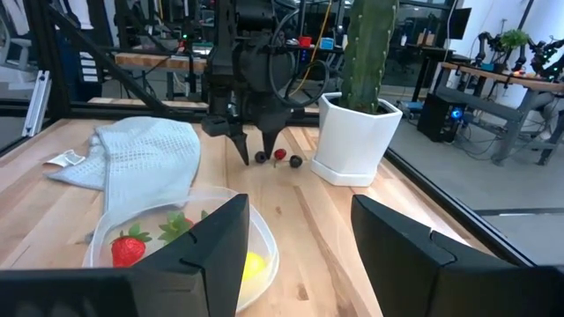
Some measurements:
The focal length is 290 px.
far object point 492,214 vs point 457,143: point 457,143
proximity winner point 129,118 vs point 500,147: point 129,118
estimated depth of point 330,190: 1.5 ft
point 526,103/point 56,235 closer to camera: point 56,235
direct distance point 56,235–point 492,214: 7.9 ft
